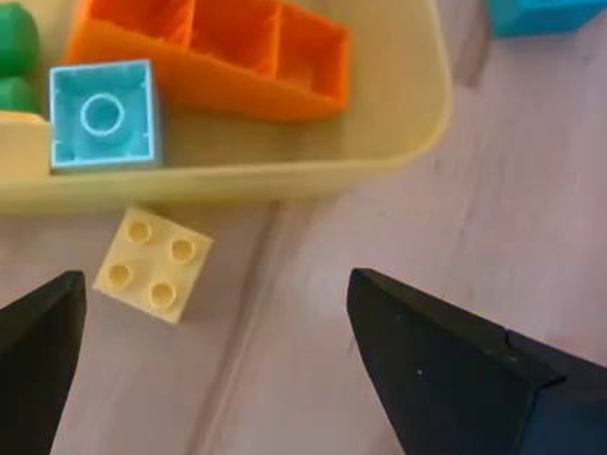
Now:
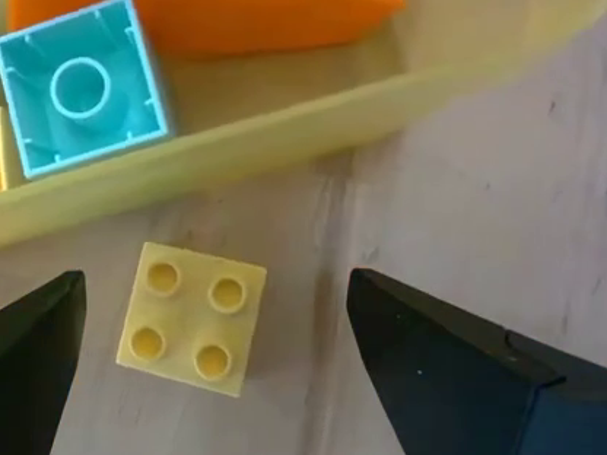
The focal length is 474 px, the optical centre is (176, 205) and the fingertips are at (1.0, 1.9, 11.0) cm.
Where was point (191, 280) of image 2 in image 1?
[157, 237]
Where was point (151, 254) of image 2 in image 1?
[132, 214]
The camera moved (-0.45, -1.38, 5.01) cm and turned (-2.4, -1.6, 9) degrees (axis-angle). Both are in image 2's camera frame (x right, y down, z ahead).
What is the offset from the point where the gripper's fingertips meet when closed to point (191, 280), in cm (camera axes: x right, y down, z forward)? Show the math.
Match in image 1: (157, 237)
Lens distortion: small
Corrected for the turn = (157, 237) rotated by (2.4, 1.6, -9) degrees = (174, 219)
Disparity in y = 219 - 280 = -61 px
Pixels from centre = 219 - 205 = 14 px
Depth = (focal length * move down - pixels from centre * move ahead) / disparity = (474 * (-1.38) - 14 * 5.01) / (-61) = (-654.12 - 70.14) / (-61) = -724.26 / (-61) = 11.9 cm
Right of the camera = (x - centre x) * depth / focal length = (191 - 176) * 11.9 / 474 = 0.4 cm
Down from the camera = (y - centre y) * depth / focal length = (280 - 205) * 11.9 / 474 = 1.9 cm
Offset = (right, down, depth) - fingertips = (0.4, 1.9, 11.9) - (1.0, 1.9, 11.0) = (-0.6, 0.0, 0.9) cm
Between the fingers? maybe
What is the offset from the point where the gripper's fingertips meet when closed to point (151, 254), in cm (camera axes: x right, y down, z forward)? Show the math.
Match in image 1: (132, 214)
Lens distortion: small
Corrected for the turn = (132, 214) rotated by (2.4, 1.6, -9) degrees = (146, 200)
Disparity in y = 200 - 254 = -54 px
Pixels from centre = 200 - 205 = -5 px
Depth = (focal length * move down - pixels from centre * move ahead) / disparity = (474 * (-1.38) - (-5) * 5.01) / (-54) = (-654.12 - (-25.05)) / (-54) = -629.07 / (-54) = 11.6 cm
Right of the camera = (x - centre x) * depth / focal length = (151 - 176) * 11.6 / 474 = -0.6 cm
Down from the camera = (y - centre y) * depth / focal length = (254 - 205) * 11.6 / 474 = 1.2 cm
Offset = (right, down, depth) - fingertips = (-0.6, 1.2, 11.6) - (1.0, 1.9, 11.0) = (-1.6, -0.7, 0.6) cm
Between the fingers? maybe
